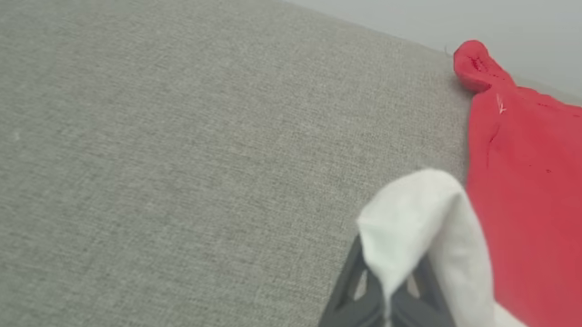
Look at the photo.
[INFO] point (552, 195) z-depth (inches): 9.0
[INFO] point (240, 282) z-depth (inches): 6.7
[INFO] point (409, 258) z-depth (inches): 3.0
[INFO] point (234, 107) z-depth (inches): 10.0
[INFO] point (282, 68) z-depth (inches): 11.8
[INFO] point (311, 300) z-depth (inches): 6.6
